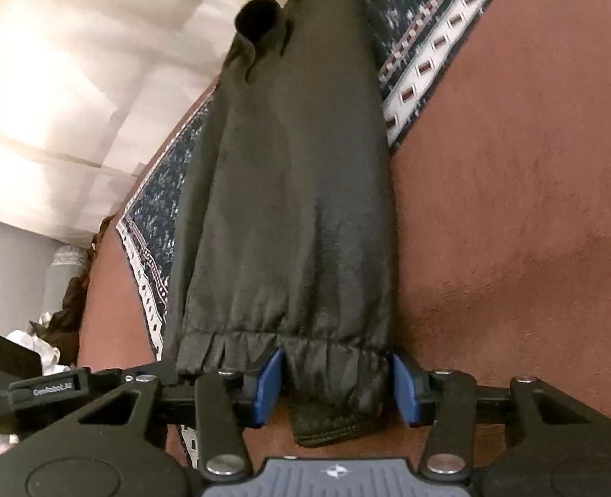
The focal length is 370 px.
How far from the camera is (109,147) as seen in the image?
818 mm

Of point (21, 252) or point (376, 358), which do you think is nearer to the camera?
point (376, 358)

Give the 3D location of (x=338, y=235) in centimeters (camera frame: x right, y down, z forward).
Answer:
(1.6, -0.6, 18.6)

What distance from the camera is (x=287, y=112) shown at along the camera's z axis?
0.259m

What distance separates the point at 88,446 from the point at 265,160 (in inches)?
8.94

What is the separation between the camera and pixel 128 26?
0.539 meters

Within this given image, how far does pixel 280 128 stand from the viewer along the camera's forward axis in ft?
0.856

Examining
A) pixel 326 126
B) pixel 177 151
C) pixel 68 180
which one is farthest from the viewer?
pixel 68 180

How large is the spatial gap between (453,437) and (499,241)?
0.107 meters

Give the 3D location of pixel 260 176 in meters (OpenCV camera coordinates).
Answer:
(-0.031, -0.050, 0.254)

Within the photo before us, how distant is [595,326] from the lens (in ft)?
0.334

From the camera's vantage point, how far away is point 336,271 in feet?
0.584

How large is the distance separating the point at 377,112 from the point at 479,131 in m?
0.065

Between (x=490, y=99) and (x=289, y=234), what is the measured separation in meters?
0.134

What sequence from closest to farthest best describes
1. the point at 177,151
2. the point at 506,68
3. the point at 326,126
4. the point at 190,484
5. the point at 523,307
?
the point at 190,484
the point at 523,307
the point at 506,68
the point at 326,126
the point at 177,151

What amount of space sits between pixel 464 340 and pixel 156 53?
0.718 meters

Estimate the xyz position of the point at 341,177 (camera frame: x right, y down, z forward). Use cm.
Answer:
(1.9, -3.9, 19.9)

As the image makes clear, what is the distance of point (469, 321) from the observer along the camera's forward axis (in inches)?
5.60

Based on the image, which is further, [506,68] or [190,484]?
[506,68]

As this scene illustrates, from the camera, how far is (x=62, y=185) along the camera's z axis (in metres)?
0.923

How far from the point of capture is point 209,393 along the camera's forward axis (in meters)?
0.081

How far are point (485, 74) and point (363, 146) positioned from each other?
8.4 cm

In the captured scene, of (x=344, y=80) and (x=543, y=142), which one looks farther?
(x=344, y=80)
